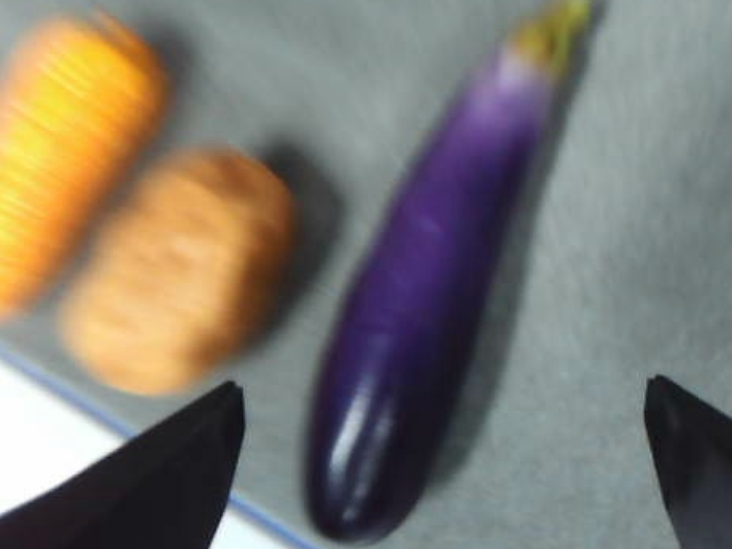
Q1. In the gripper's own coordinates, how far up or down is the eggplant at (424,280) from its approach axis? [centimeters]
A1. Down 2.7 cm

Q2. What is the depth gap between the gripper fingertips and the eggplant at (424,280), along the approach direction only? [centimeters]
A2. 10.5 cm

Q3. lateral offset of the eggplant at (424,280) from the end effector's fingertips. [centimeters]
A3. Left 0.7 cm

